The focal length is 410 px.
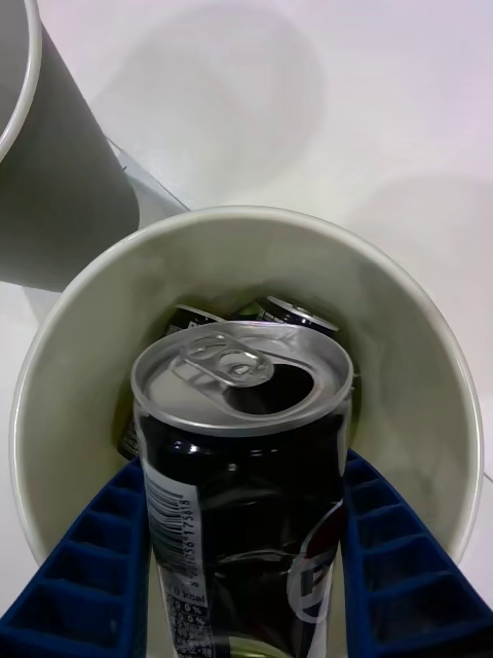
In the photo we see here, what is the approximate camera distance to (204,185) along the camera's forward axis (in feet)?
1.387

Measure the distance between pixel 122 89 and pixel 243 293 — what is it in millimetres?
326

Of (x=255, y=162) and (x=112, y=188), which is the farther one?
(x=255, y=162)

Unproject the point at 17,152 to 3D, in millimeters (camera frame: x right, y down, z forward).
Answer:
(-117, -93, 208)

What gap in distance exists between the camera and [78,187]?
0.282m

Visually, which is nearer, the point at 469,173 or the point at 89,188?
the point at 89,188

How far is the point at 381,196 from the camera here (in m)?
0.404

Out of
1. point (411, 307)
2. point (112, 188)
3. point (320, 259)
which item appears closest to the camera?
point (411, 307)

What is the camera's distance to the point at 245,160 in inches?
16.63

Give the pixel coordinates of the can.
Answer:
(240, 374)

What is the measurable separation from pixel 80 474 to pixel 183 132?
14.25 inches

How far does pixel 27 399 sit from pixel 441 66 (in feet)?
1.630

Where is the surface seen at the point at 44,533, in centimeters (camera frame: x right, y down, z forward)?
(-8.9, 9.0, 17.9)

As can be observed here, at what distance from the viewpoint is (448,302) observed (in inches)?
15.07

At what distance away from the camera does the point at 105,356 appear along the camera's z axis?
23.8cm

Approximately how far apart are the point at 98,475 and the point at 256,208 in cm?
17.6

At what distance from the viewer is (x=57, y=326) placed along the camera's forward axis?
191 mm

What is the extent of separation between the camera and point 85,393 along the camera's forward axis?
0.758ft
